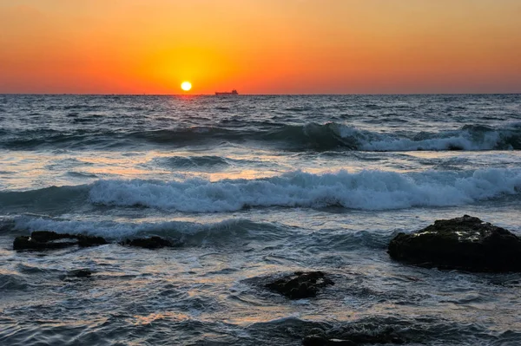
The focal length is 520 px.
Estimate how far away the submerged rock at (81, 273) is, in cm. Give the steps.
Endpoints: (67, 273), (92, 272)
True size ≈ 32.5 cm
Size in the image = √((92 - 67)² + (273 - 272)²) = 25 px
Distance = focal length × true size / size in the image = 520 × 32.5 / 25 = 676.0 cm
